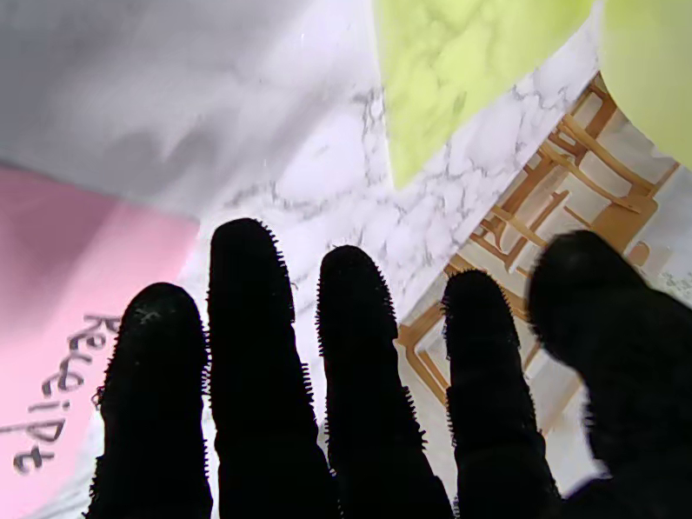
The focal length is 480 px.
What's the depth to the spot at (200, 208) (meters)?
About 0.175m.
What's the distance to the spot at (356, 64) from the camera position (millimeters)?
About 191mm.
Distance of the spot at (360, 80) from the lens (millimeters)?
About 198mm.
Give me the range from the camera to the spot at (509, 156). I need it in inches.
About 16.2in.
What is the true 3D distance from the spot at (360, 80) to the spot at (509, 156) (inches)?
About 10.0in.
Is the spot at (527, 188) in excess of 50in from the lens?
No.
